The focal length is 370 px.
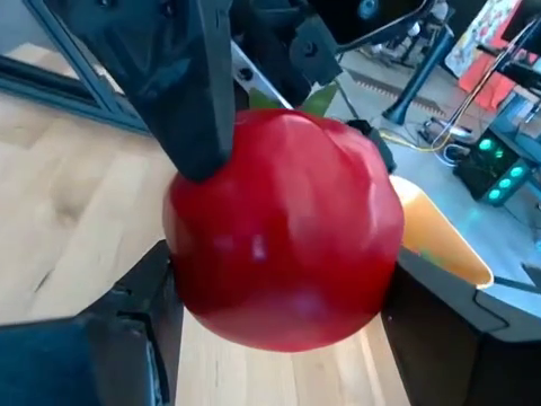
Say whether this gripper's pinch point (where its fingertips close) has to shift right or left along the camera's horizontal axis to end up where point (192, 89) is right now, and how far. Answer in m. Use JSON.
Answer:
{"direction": "left", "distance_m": 0.022}

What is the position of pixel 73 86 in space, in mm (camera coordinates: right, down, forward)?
(-296, -175, 530)

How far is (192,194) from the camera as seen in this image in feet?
0.272

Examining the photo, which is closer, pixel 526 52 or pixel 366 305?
pixel 366 305

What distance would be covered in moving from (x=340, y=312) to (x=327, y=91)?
4.82 inches

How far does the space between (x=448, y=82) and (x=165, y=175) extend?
613.0cm

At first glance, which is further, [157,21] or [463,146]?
[463,146]

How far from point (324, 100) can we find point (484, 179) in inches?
154.59

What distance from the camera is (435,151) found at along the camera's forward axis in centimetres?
397.6

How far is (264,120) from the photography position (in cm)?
8.5

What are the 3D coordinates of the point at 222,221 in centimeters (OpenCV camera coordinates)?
(-1.0, 0.4, 7.8)

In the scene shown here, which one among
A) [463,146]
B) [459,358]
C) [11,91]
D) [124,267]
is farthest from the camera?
[463,146]

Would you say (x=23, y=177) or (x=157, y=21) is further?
(x=23, y=177)

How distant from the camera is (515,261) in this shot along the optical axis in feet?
9.205

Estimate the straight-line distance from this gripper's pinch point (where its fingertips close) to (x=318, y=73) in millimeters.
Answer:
94

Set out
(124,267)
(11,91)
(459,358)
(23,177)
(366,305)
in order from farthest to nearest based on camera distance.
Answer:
(11,91) → (23,177) → (124,267) → (366,305) → (459,358)

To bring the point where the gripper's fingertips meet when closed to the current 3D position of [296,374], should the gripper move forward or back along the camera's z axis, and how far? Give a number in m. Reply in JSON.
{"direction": "forward", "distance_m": 0.228}

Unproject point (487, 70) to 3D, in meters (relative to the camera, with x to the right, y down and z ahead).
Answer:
(2.629, -1.609, 4.561)

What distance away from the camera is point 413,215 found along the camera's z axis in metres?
0.586

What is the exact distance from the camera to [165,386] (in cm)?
6.5

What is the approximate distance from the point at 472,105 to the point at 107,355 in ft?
18.277

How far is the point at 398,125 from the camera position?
13.917 feet

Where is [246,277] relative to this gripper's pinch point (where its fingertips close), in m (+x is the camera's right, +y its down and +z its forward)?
(-0.009, -0.002, -0.032)

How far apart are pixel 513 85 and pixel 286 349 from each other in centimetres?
496.5

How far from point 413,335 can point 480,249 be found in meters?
3.075

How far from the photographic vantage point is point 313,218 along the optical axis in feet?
0.248

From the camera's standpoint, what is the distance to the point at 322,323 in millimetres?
81
